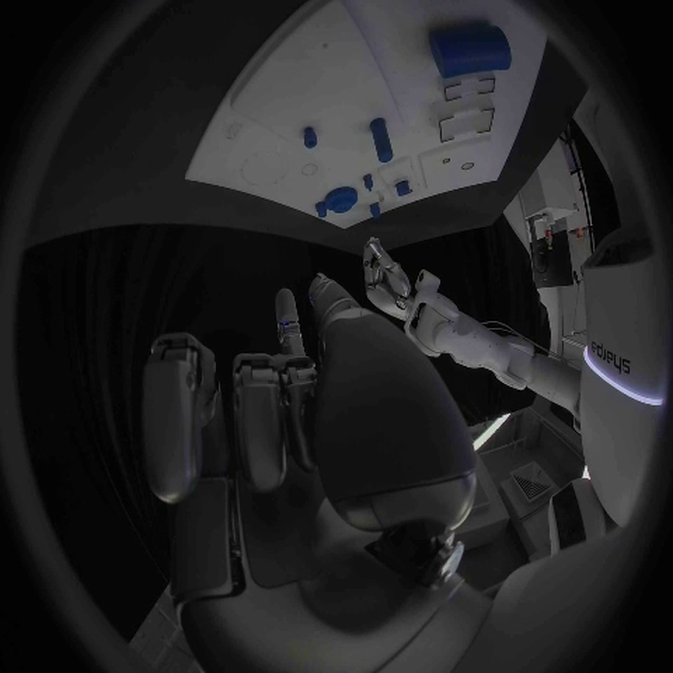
How much farther from the camera is point 433,166 than point 352,147? Reply in plain English.
The range offset of point 433,166 beyond point 352,147 is 1.9 inches.
Measure how far point 436,220 and point 429,262 are from each other. Reply in plain English.
Measured in 3D, the distance from point 436,220 to point 429,262 is 22.8 inches.
Judging by depth only, is point 303,195 nearer to the viewer than point 283,142? Return a boolean.
false
Say whether point 429,262 is located less than 53 inches from the camera that shot this. Return a boolean.
true
Can you tell how far point 459,276 is from the camera? Reply in plain English.
Looking through the camera, point 459,276 is about 40.1 inches away.
What's the z-distance of point 436,220 from the camera? Reply in plain English.
As far as I can tell, point 436,220 is 19.8 inches from the camera.
